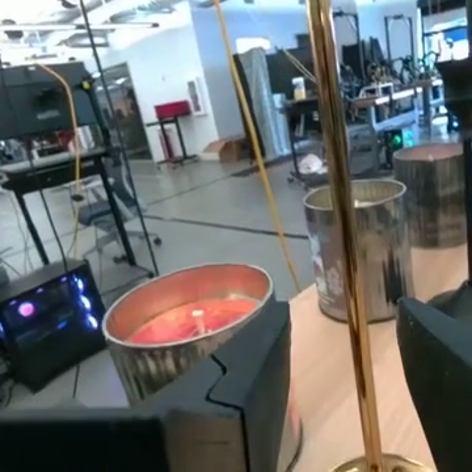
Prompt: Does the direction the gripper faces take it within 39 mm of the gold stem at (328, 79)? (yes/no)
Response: no

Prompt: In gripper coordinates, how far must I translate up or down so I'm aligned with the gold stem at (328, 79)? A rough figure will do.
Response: up 0.06 m

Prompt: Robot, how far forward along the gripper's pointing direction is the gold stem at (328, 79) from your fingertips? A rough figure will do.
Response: about 0.02 m

